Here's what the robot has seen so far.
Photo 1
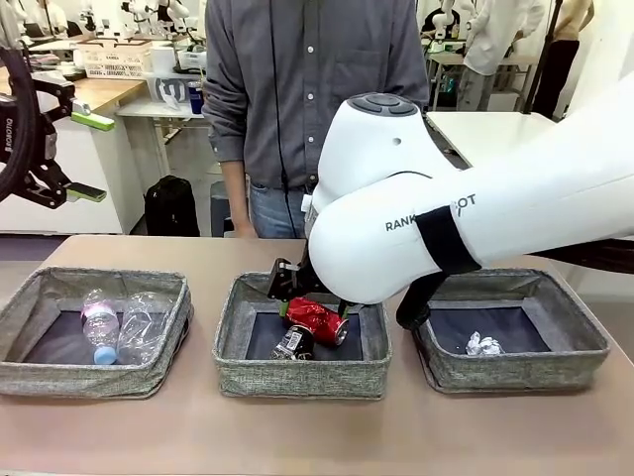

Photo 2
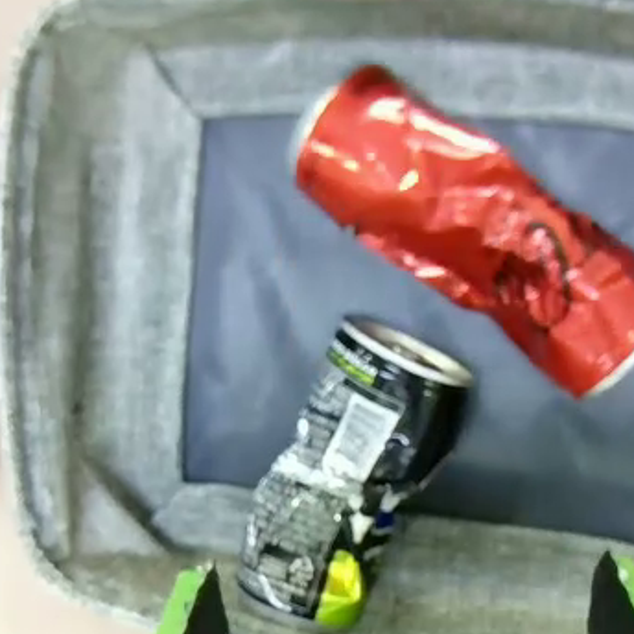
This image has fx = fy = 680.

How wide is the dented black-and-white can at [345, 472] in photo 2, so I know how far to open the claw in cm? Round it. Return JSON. {"estimate_cm": 4}
